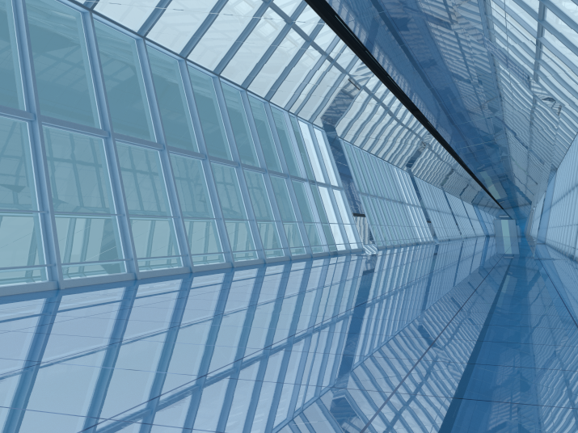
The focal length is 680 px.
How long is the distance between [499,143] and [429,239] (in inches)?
570

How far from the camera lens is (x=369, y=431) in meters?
3.14

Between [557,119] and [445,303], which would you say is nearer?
[445,303]

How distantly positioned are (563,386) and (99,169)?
37.2 meters

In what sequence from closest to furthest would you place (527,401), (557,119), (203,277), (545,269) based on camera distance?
1. (527,401)
2. (203,277)
3. (545,269)
4. (557,119)

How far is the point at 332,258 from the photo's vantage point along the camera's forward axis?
2055 centimetres

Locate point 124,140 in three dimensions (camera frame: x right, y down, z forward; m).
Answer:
(-2.86, -1.23, 12.07)

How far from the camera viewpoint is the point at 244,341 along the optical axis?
537 centimetres

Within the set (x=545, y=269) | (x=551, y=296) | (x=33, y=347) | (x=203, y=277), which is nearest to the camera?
(x=33, y=347)

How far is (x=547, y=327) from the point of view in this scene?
6388 mm

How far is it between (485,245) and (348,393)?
119ft

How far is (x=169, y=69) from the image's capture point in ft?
130

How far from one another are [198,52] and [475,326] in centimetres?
966

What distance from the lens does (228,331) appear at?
584 cm

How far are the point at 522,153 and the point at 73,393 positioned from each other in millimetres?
31220

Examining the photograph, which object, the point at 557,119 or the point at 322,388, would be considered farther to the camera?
the point at 557,119

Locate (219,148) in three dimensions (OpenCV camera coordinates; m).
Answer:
(-3.58, -3.38, 36.45)

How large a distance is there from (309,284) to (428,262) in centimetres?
806

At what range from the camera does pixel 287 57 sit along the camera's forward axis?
1307 centimetres

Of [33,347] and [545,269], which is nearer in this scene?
[33,347]

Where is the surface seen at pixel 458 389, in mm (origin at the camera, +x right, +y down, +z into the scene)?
(831, 797, 3940)

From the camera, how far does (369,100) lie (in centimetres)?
1702

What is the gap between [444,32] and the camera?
36.5 feet
